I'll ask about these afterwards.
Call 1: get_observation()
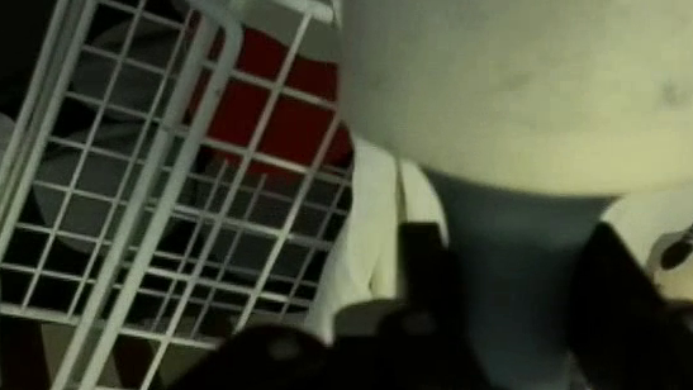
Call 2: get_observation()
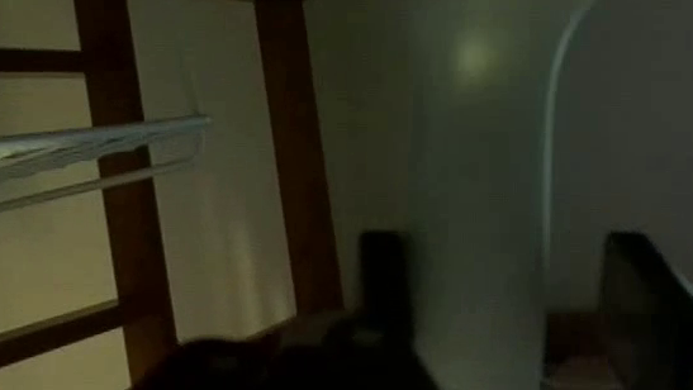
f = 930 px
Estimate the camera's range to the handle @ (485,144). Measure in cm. 13.5 cm
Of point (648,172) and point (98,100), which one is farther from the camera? point (648,172)
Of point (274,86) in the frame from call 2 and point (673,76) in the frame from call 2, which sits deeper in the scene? point (274,86) in the frame from call 2
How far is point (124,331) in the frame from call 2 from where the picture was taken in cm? 117.3 cm
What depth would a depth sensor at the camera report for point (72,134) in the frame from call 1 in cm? 65.5 cm
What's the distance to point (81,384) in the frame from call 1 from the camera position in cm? 34.1 cm
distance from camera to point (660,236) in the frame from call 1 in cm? 43.4 cm
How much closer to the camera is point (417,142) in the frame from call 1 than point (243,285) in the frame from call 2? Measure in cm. 140.2 cm
